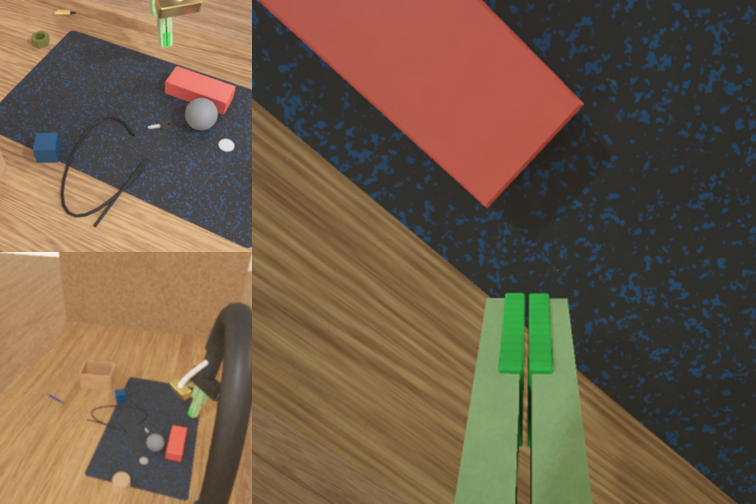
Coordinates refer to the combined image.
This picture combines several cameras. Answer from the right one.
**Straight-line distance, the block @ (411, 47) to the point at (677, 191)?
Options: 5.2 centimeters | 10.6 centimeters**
10.6 centimeters

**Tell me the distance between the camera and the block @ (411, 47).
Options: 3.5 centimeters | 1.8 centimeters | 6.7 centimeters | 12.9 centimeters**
12.9 centimeters

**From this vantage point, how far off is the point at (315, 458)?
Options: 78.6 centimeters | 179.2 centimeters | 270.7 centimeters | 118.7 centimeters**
118.7 centimeters

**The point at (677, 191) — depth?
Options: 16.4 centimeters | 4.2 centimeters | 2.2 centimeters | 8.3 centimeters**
16.4 centimeters

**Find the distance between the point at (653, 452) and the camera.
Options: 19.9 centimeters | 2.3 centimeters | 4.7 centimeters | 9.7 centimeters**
19.9 centimeters

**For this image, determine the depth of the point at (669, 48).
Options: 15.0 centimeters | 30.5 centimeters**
15.0 centimeters

